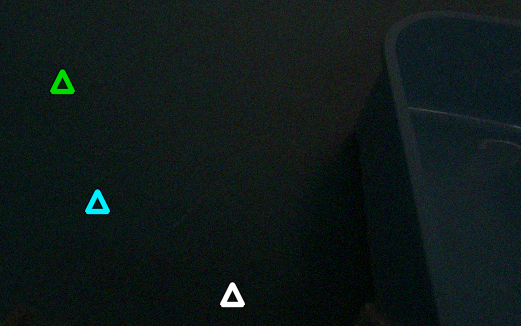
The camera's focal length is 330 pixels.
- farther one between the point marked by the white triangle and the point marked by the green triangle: The point marked by the green triangle.
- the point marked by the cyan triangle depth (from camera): 6.8 in.
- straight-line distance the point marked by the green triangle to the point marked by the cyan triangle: 4.0 in.
